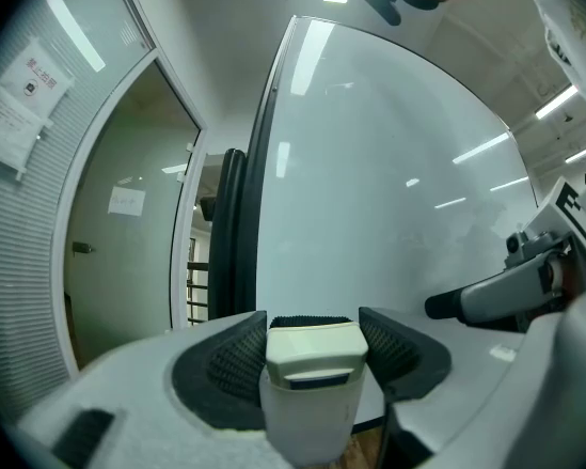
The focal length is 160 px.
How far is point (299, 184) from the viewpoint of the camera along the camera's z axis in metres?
0.155

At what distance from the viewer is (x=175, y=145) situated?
1126mm

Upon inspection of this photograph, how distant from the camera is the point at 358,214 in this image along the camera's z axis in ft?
0.509

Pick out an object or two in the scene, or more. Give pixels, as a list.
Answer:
- whiteboard box (306, 427)

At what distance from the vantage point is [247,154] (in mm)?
153

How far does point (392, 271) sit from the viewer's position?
14.9 centimetres

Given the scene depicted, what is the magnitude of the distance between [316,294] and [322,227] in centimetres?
6.3

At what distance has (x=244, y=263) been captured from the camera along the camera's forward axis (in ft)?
0.447

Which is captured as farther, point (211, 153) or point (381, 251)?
point (211, 153)

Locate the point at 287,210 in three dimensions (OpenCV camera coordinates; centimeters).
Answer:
(-0.5, -2.2, 15.0)

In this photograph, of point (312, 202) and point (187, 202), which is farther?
point (187, 202)

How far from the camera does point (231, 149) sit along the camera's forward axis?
14.0cm

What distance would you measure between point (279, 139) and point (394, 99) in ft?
0.721

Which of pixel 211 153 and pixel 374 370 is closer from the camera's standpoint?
pixel 374 370

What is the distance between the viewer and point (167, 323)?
1.104 metres

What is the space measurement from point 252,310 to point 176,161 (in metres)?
1.588

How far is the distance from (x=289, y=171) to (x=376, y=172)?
10.0 centimetres

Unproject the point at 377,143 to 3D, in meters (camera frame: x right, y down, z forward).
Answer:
(0.105, -0.116, 0.172)
